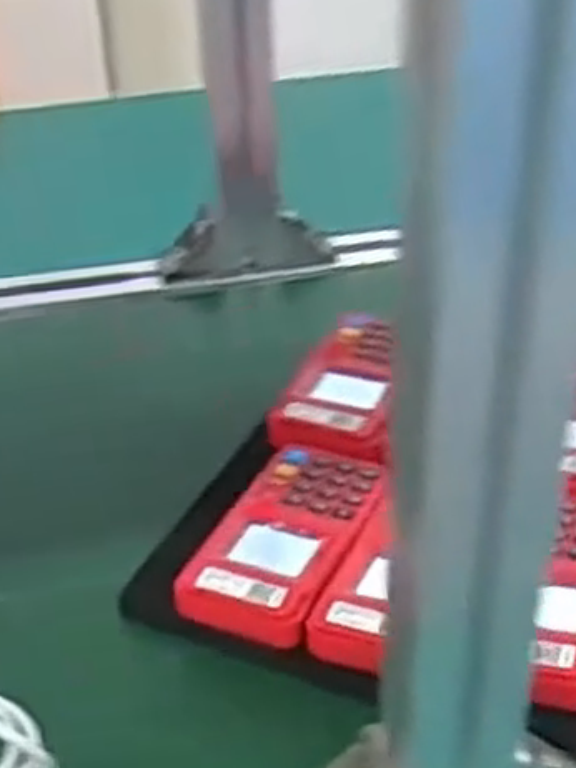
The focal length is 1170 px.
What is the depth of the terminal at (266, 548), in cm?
53.6
